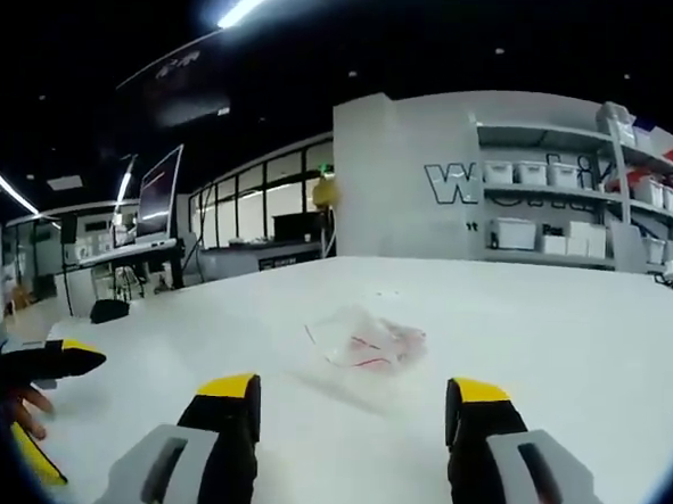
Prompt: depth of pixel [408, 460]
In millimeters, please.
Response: approx. 94 millimeters

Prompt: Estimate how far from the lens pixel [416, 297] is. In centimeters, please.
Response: approx. 42.1 centimeters

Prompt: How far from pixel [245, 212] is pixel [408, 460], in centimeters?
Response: approx. 517.0 centimeters

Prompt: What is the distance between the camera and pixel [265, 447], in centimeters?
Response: approx. 10.8 centimeters

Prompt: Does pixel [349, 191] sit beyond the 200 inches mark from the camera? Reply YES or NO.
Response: NO

